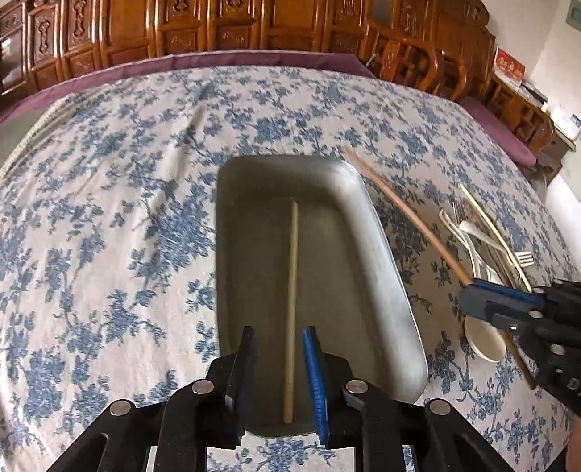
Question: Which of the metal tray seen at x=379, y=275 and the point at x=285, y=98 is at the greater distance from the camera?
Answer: the point at x=285, y=98

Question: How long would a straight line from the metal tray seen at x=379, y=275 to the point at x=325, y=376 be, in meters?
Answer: 0.135 m

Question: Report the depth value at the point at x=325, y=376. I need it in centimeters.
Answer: 8.4 cm

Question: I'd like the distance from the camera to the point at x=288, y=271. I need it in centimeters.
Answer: 22.8 cm

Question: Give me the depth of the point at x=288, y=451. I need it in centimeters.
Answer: 14.3 cm

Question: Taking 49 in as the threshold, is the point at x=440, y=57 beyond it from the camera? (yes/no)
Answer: no

